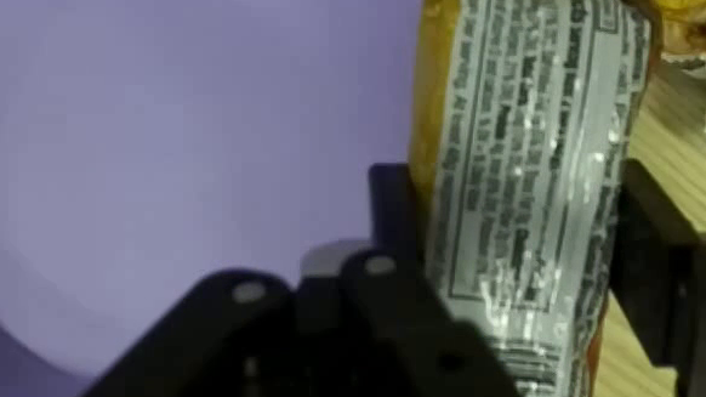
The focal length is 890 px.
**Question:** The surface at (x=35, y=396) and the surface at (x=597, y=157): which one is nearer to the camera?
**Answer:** The surface at (x=597, y=157)

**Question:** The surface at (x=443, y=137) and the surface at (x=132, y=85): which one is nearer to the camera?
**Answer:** The surface at (x=443, y=137)

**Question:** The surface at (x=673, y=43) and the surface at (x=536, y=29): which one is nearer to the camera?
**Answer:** The surface at (x=536, y=29)

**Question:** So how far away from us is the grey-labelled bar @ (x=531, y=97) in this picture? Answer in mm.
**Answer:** 149 millimetres

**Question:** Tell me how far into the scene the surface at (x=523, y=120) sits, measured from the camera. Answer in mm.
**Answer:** 150 millimetres

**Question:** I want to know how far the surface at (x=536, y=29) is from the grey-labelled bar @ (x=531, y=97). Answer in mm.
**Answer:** 11 millimetres

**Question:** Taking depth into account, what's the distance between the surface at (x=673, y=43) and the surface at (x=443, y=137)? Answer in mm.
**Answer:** 86 millimetres

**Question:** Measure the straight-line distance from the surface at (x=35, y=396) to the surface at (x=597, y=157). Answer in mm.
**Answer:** 187 millimetres

